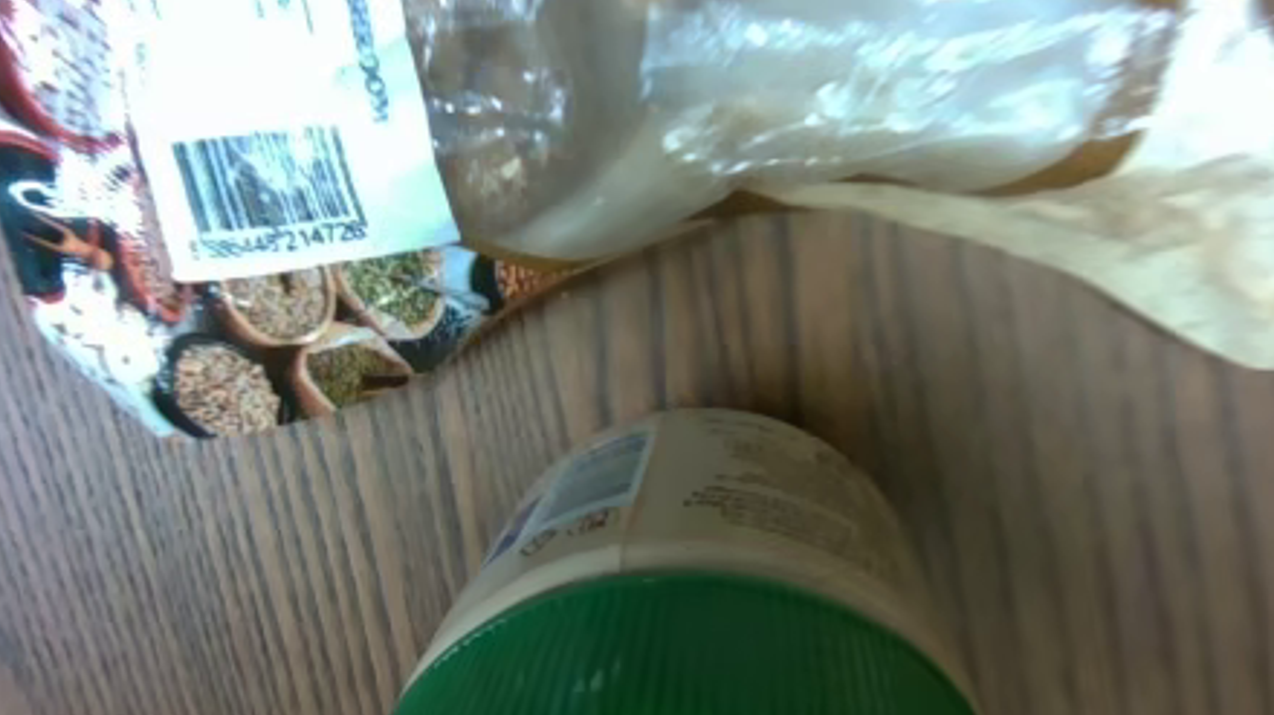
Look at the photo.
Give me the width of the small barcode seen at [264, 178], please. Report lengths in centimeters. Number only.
1.1
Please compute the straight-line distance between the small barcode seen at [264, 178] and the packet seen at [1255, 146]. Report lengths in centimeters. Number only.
12.4
